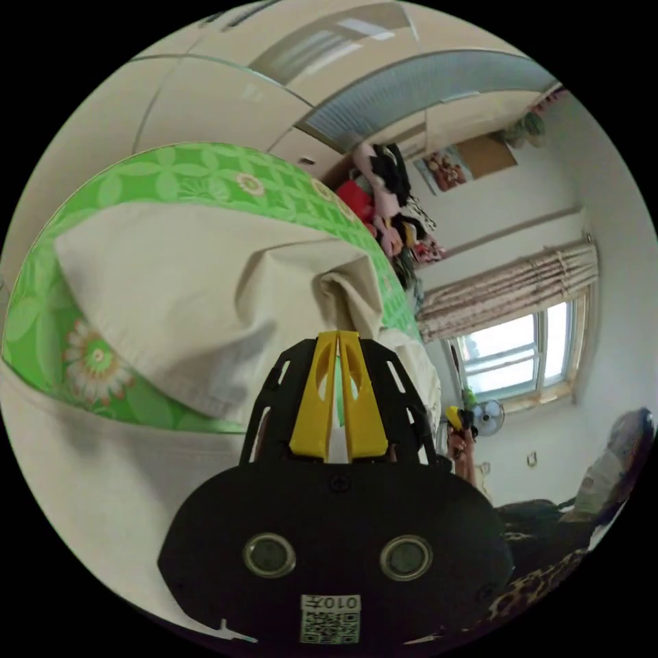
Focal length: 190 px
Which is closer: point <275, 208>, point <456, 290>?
point <275, 208>
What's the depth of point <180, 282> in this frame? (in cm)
17.7
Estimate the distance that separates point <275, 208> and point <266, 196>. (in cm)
3.3
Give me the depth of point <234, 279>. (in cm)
23.5
